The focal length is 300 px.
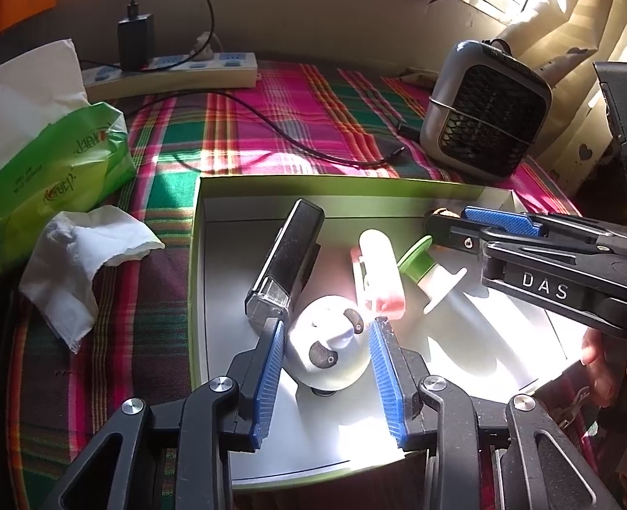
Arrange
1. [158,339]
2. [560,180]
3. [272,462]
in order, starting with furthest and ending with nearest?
1. [560,180]
2. [158,339]
3. [272,462]

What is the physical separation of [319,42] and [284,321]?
1.622 feet

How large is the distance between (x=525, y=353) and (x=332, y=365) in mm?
140

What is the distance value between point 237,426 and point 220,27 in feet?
1.720

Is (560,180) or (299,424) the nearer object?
(299,424)

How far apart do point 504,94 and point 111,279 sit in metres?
0.329

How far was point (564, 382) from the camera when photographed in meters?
0.149

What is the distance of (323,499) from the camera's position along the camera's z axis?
0.099m

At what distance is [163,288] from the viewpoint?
146mm

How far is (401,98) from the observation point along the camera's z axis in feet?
1.270

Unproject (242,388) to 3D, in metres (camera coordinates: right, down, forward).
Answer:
(-0.020, 0.038, 0.078)

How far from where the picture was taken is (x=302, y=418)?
0.393ft

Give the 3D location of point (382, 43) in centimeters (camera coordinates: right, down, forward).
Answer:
(12.2, -38.5, 44.3)

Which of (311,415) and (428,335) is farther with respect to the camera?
(428,335)

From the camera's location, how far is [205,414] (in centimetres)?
6.6

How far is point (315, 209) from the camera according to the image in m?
0.162

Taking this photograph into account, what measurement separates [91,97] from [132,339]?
0.307 metres

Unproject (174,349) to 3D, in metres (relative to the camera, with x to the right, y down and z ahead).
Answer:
(-0.066, 0.045, 0.128)

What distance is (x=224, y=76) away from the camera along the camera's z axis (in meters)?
0.290

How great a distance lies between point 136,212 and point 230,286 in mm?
86

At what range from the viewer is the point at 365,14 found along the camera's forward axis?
0.396 meters

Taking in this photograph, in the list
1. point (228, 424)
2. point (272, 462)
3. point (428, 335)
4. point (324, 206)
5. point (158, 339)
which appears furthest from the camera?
point (324, 206)
